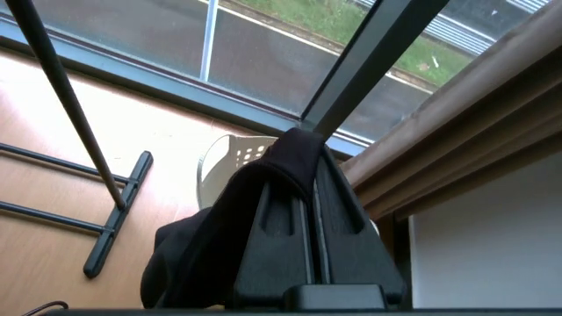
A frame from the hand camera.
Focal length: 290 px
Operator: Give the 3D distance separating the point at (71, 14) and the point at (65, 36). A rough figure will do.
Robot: Approximately 10 centimeters
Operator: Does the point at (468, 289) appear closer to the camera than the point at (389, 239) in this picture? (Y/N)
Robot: Y
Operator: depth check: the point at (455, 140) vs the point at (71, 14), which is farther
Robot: The point at (71, 14)
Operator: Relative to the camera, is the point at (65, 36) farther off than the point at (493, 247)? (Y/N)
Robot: Y
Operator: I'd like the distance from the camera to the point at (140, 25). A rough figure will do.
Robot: Approximately 98 centimeters
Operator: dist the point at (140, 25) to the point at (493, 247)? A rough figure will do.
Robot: Approximately 128 centimeters
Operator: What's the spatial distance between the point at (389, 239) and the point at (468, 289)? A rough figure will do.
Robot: Approximately 37 centimeters
